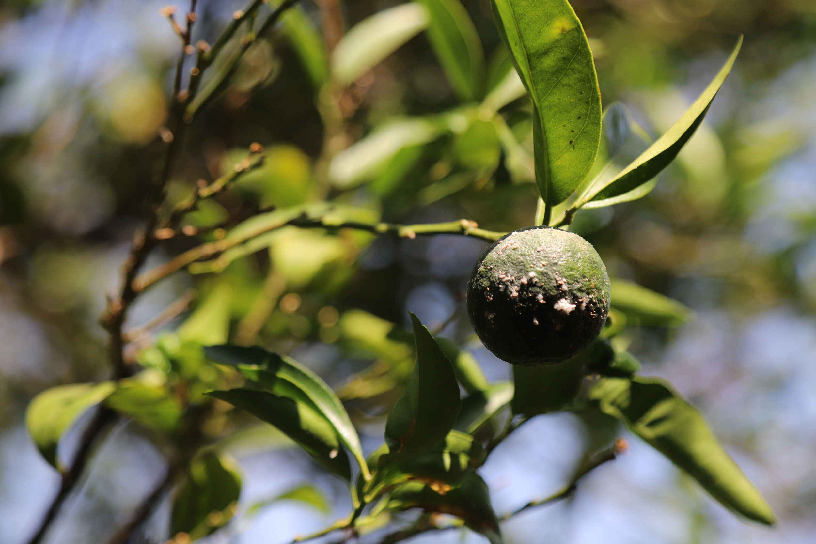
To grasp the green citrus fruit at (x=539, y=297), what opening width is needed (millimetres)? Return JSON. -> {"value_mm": 41}
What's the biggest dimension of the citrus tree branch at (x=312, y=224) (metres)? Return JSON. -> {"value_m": 0.131}
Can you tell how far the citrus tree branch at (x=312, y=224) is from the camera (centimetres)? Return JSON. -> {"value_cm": 30.2}
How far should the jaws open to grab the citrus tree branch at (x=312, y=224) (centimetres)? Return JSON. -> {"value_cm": 0.4}
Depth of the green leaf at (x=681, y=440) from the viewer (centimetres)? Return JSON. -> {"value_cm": 27.9}
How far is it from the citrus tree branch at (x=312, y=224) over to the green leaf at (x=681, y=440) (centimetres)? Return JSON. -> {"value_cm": 14.4}
